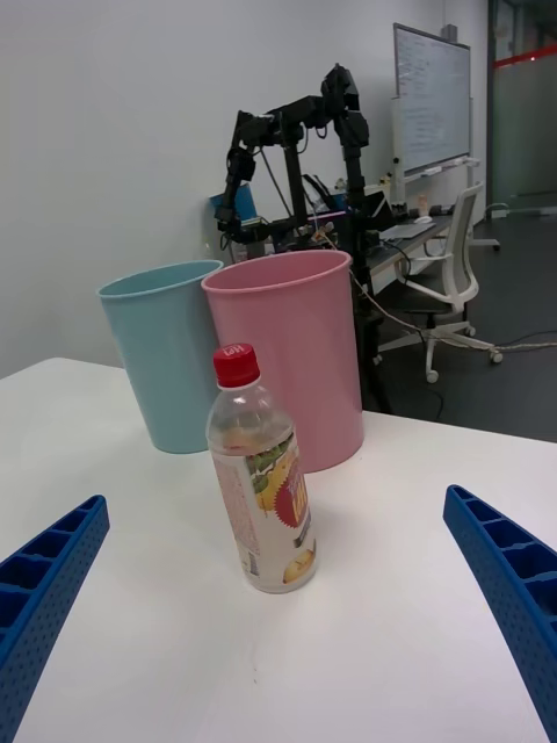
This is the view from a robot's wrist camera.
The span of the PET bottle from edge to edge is 0.064 metres.
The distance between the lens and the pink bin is 0.451 metres.
